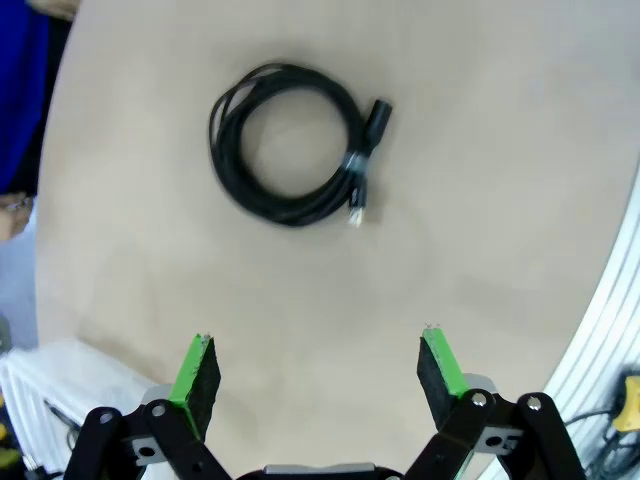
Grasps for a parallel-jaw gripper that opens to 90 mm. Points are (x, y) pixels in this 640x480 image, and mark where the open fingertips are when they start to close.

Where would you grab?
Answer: [[272, 234], [283, 181]]

